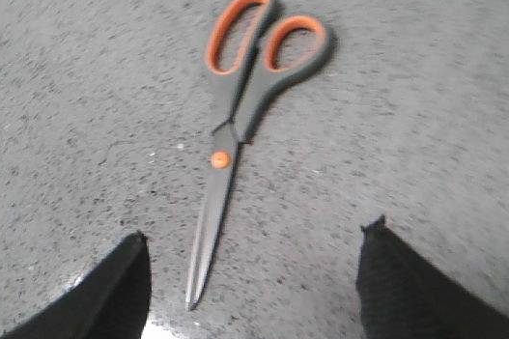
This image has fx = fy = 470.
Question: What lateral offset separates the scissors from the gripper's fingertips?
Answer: 0.6 cm to the left.

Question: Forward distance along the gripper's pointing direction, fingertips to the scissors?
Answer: 18.1 cm.

